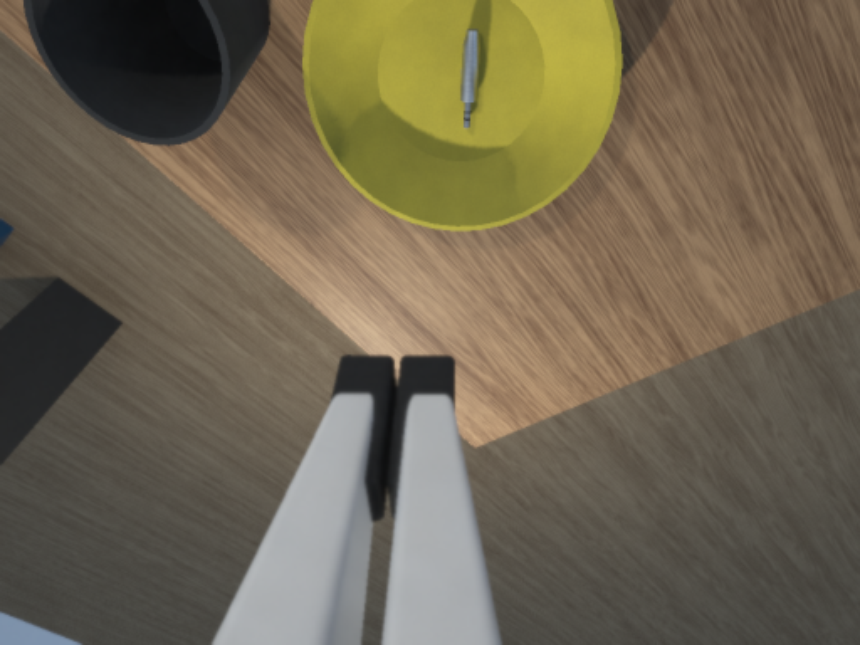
Looking down the gripper's axis, how far ahead of the tips is the plate at (417, 106) in centimetres? Roughly is fine. Leave out the unit. Answer: 21
Please check if the fingers are aligned to the plate at (417, 106) within 4 centimetres. Answer: Yes
The plug at (469, 73) vs the cup at (150, 59), closer to tool tip? Answer: plug
How far should the end effector advance along its axis to be level with pixel (409, 64) in centimetres? Roughly is fine. Leave out the unit. Answer: 21
Compute the distance along the gripper's forward axis from the finger tips to pixel (392, 148). (Unit: centimetres) Roughly is fine. Leave out the unit. Answer: 21
Check the distance from my fingertips to pixel (375, 323). (Unit: centimetres) Roughly is fine. Leave out the unit. Answer: 28
